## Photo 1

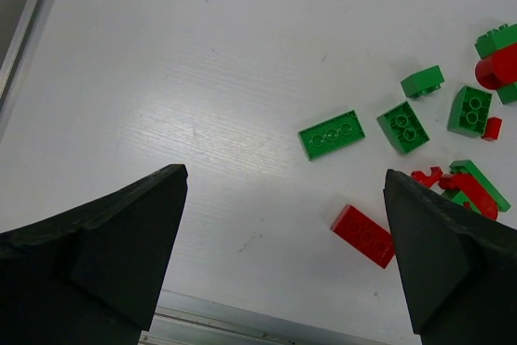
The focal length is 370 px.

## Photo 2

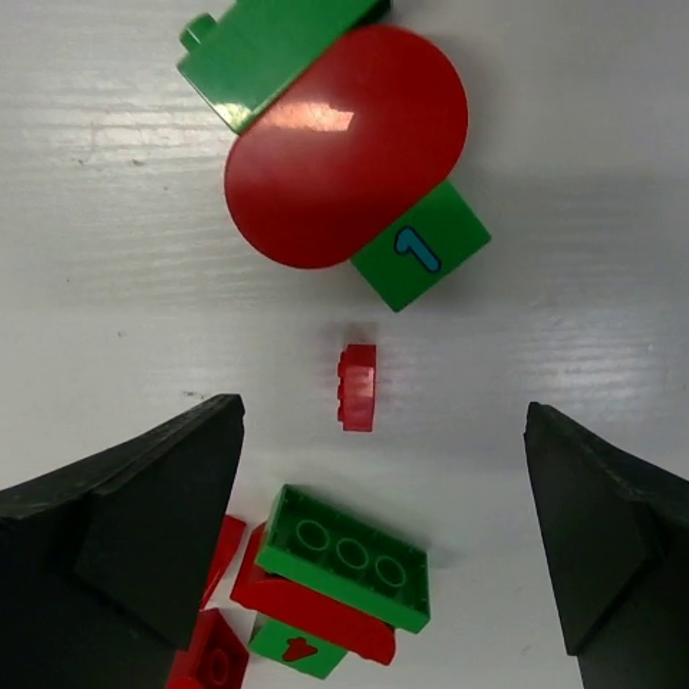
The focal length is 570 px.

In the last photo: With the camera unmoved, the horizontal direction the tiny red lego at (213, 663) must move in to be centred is right.
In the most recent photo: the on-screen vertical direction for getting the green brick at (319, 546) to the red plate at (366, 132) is up
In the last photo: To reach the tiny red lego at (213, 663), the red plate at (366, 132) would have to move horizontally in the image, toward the left.
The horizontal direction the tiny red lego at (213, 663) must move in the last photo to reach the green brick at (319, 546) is right.
